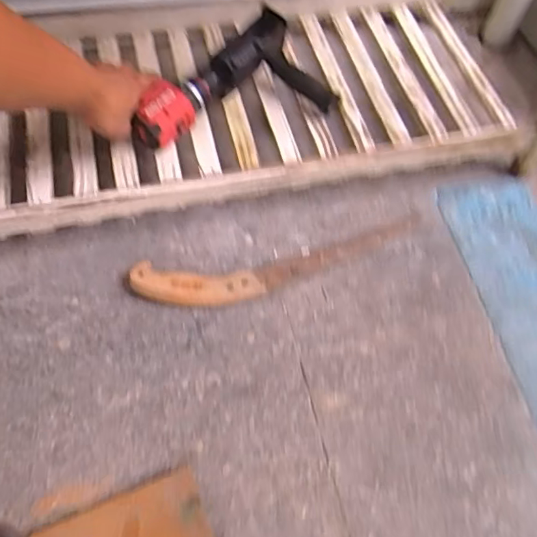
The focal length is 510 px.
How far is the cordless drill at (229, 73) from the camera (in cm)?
71.2
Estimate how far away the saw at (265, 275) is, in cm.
67.2
